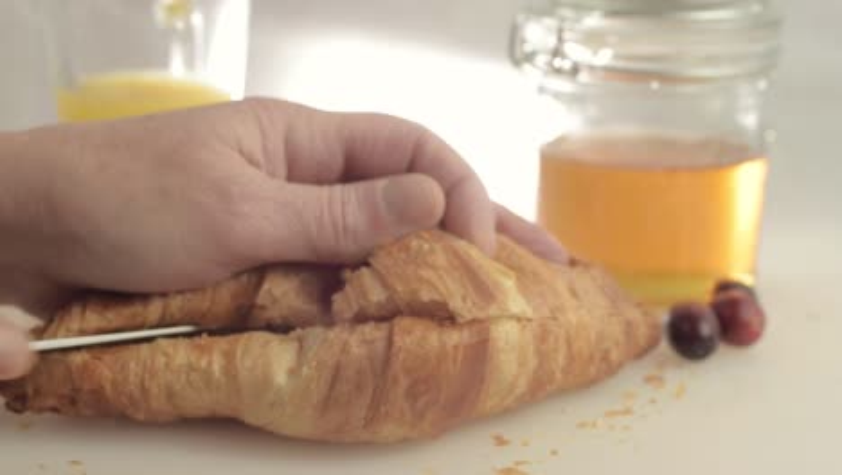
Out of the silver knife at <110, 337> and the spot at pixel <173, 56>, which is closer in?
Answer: The silver knife at <110, 337>, it seems.
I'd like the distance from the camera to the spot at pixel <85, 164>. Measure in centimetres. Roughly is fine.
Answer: About 49 centimetres from the camera.
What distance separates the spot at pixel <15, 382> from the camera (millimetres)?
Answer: The depth is 486 millimetres.
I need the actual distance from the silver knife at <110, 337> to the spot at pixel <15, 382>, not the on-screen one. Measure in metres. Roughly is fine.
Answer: 0.03 metres
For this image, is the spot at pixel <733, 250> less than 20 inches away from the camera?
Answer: no
